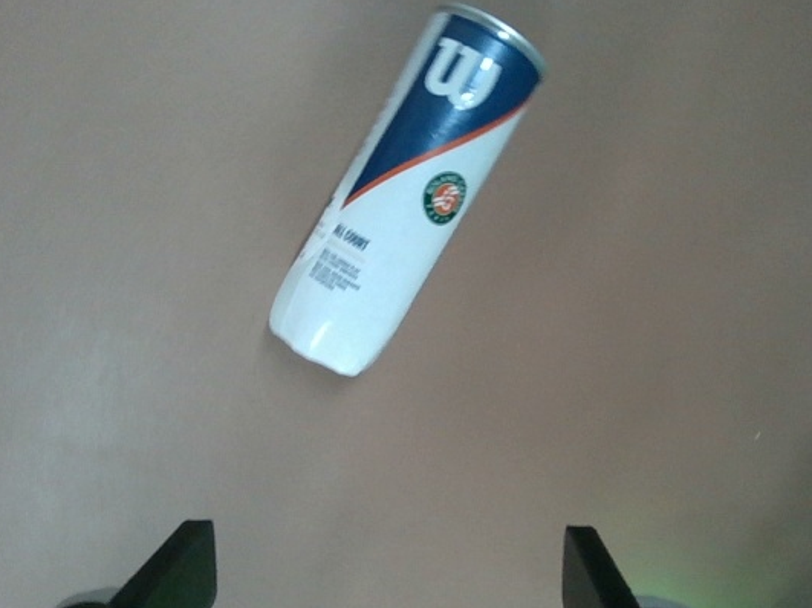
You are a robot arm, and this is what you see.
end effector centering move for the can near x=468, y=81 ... 0.032 metres to the right, 0.182 metres up.
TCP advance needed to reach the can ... 0.166 metres.
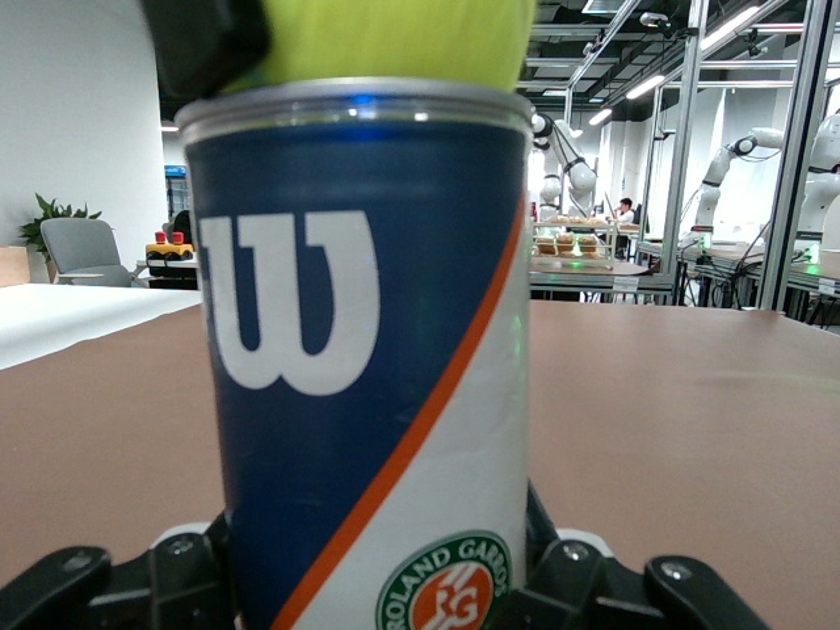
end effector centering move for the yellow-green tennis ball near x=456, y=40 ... 0.016 metres to the right, 0.113 metres up.
